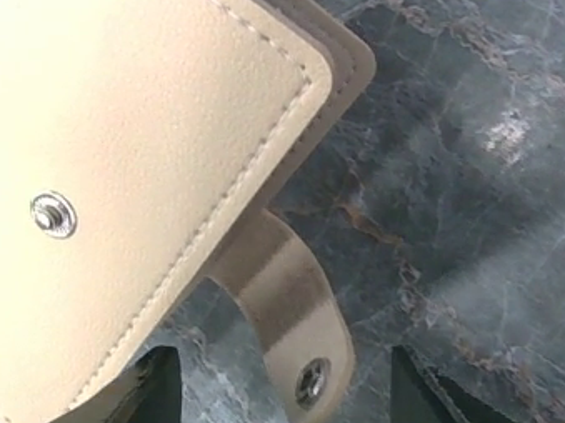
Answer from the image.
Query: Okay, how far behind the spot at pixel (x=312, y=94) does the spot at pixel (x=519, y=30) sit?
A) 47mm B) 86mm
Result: A
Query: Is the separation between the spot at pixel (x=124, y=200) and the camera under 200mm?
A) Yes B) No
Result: A
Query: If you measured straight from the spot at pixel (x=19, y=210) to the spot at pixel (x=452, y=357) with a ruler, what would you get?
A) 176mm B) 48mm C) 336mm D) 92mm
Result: D
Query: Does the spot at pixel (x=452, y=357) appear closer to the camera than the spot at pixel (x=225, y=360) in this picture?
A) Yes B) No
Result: A
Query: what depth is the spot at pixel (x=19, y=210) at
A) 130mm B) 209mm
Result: A
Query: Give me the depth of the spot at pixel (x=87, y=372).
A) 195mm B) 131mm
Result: B
